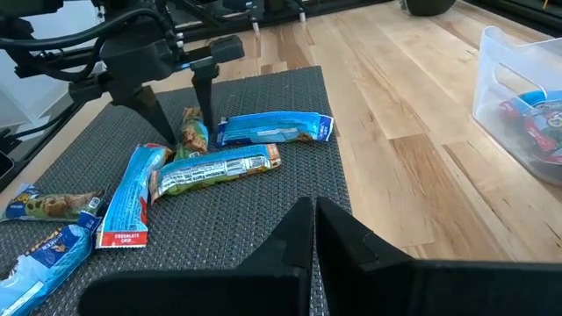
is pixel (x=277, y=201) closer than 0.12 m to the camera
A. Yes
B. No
B.
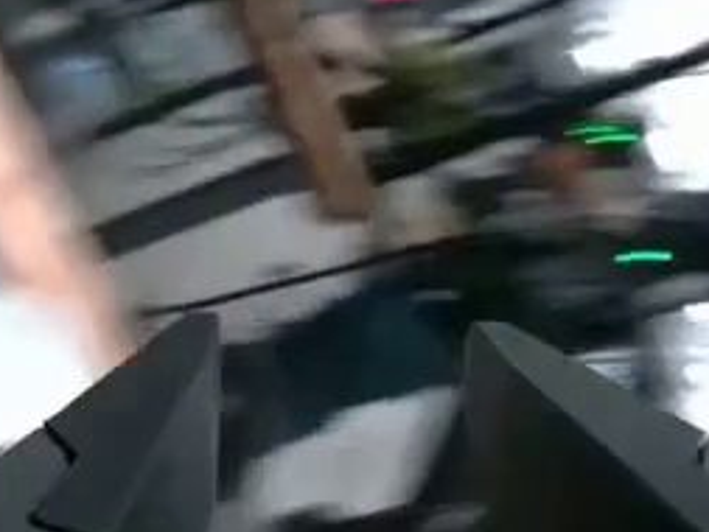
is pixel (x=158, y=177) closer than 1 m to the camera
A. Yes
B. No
B.
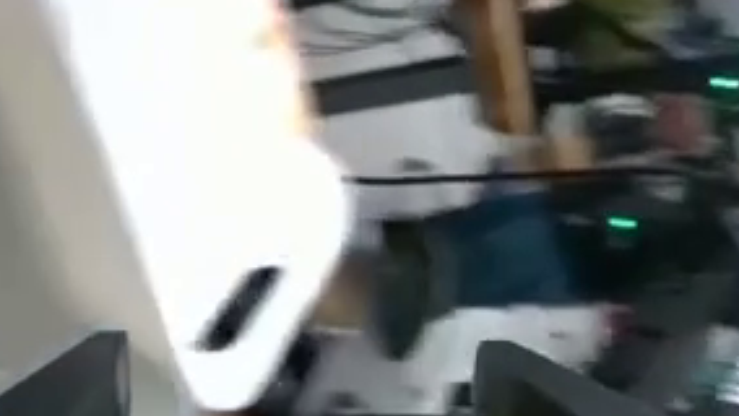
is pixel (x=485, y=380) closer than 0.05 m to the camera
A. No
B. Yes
A.
